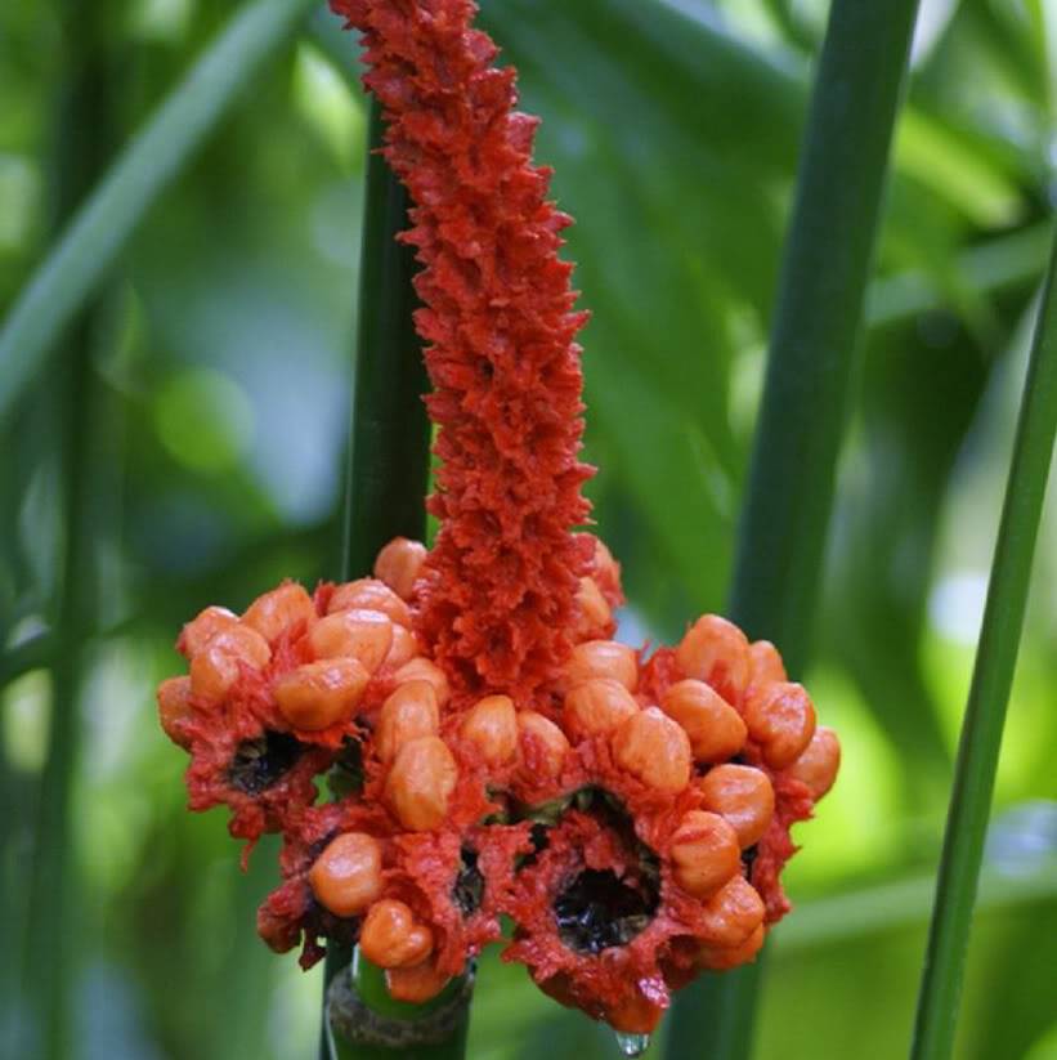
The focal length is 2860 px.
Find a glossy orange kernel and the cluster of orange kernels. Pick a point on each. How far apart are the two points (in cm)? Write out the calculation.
Glossy orange kernel: pixel (421, 783), depth ≈ 26.8 cm
Cluster of orange kernels: pixel (504, 791), depth ≈ 27.5 cm
Difference across the image ≈ 0.8 cm
Depth difference = 27.5 - 26.8 = 0.7 cm
Straight-line distance = √(difference across the image² + depth difference²) = √(0.8² + 0.7²) = 1.1 cm
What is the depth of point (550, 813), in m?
0.274
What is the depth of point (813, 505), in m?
0.372
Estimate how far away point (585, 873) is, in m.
0.274
